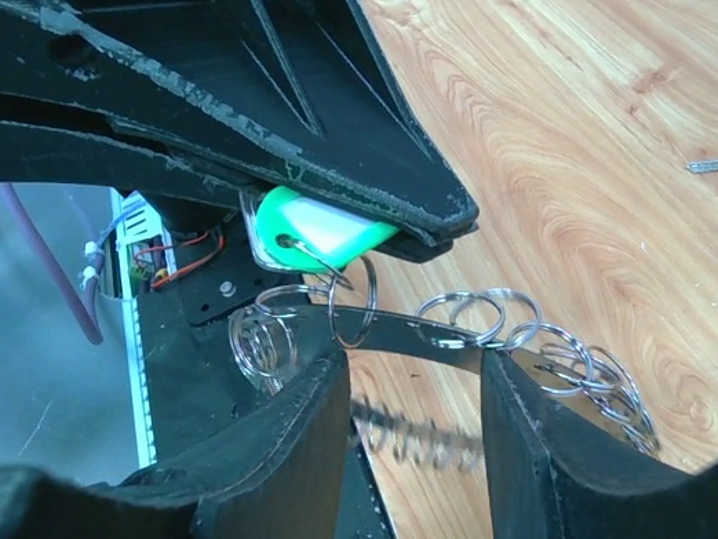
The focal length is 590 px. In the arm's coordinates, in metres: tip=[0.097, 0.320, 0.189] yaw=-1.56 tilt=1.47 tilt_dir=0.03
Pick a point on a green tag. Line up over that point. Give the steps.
Green tag: at (334, 232)
Going straight down, the gripper lands at: (490, 525)
Gap right in the picture ~ -0.001 m
Gap up in the picture ~ 0.012 m
Picture right, in the arm's axes = (cos(yaw), sin(yaw)) = (cos(-1.56), sin(-1.56)) = (0.011, -1.000)
Picture up, in the arm's axes = (-sin(yaw), cos(yaw)) = (1.000, 0.011)
Move = gap right * picture right + gap up * picture up = -0.001 * (0.011, -1.000) + 0.012 * (1.000, 0.011) = (0.012, 0.001) m
Goal = tip + move = (0.097, 0.320) + (0.012, 0.001) = (0.109, 0.321) m
Distance to move = sqrt(0.012**2 + 0.001**2) = 0.012 m
Already lined up (within 0.02 m)? 0.012 < 0.02, so yes
